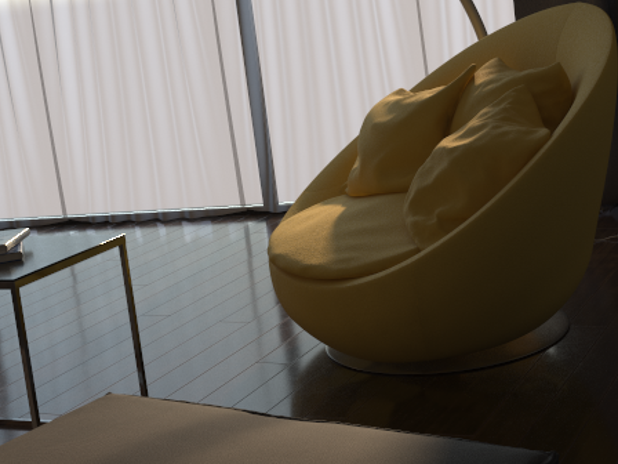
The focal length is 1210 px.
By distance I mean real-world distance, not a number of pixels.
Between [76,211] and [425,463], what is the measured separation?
5080mm

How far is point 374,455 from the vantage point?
6.60 feet

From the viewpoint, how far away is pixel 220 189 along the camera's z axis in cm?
645

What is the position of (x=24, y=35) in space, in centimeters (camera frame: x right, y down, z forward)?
(-156, -108, 667)

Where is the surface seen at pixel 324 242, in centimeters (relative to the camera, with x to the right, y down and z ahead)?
(5, 3, 367)

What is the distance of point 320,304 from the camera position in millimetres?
3478

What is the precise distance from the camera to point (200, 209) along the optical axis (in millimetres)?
6532

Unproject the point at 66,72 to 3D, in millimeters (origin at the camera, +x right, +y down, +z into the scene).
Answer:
(-1312, -866, 6604)

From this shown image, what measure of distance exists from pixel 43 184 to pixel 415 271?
408 centimetres

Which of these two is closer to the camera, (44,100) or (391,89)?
(391,89)

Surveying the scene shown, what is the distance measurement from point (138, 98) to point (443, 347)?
358 cm

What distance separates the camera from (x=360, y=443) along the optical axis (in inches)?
81.6

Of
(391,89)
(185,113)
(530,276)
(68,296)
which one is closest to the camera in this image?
(530,276)

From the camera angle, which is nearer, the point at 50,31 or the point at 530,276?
the point at 530,276

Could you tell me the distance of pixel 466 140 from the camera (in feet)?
11.3

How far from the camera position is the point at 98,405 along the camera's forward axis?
252cm

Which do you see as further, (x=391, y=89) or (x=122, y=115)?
(x=122, y=115)

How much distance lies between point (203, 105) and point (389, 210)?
2.81 m

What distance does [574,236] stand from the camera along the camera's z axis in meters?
3.33

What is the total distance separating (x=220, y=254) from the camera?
221 inches

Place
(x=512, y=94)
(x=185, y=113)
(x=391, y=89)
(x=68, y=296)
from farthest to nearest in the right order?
(x=185, y=113), (x=391, y=89), (x=68, y=296), (x=512, y=94)

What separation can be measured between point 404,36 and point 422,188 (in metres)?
2.54

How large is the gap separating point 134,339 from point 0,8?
3778mm
